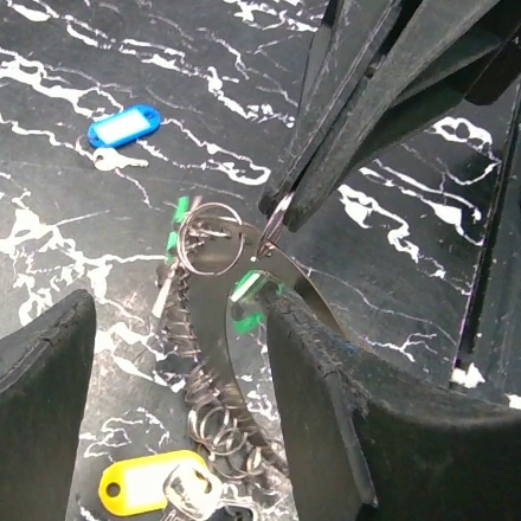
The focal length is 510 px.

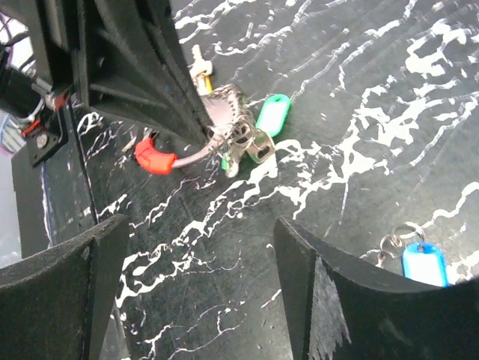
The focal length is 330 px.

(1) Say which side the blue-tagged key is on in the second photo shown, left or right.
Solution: Right
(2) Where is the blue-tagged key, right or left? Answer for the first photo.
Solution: Left
